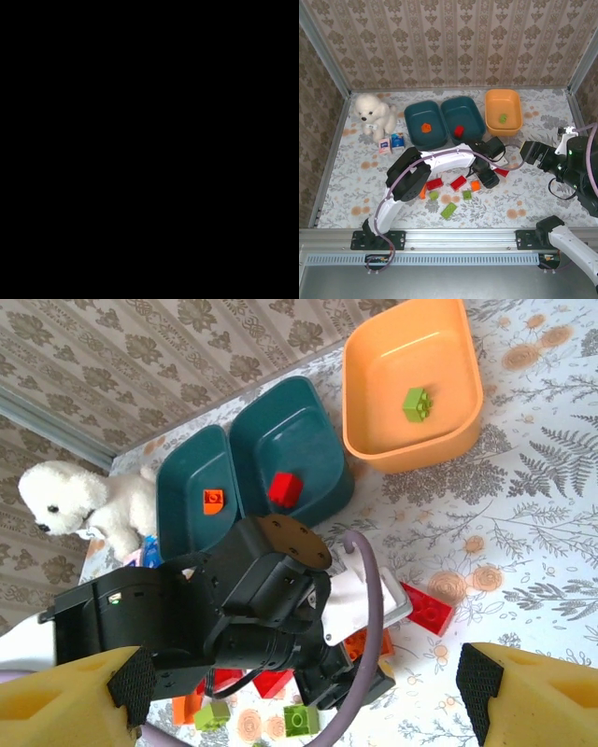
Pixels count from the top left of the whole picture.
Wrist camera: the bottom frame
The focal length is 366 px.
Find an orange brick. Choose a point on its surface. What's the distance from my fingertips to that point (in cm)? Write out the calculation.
Where the fingertips would meet: at (306, 661), depth: about 9.3 cm
Orange brick: at (213, 501), depth: about 61.9 cm
Forward = object depth - fingertip depth = 61.9 - 9.3 = 52.6 cm
Right of the fingertips: about -15.1 cm
Down from the fingertips: about -7.2 cm
Straight-line distance = sqrt(forward^2 + right^2 + down^2) = sqrt(52.6^2 + (-15.1)^2 + (-7.2)^2) = 55.2 cm
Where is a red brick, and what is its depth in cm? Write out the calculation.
Pixel: (285, 488)
Opposite edges: (278, 505), (292, 474)
Span in the image = sqrt((292 - 278)^2 + (505 - 474)^2) = 34 px
Actual span: about 5.0 cm
Distance = focal length * actual span / span in the image = 366 * 5.0 / 34 = 53.8 cm
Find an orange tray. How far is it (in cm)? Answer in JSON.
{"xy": [411, 460], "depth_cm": 43.0}
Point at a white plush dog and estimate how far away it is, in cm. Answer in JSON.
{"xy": [76, 499], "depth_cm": 60.0}
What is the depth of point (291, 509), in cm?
54.4
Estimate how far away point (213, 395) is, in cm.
79.7
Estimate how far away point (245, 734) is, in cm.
44.8
